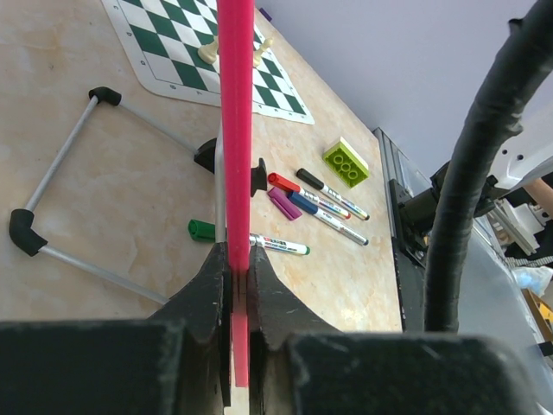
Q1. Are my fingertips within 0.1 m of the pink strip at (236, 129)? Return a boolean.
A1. True

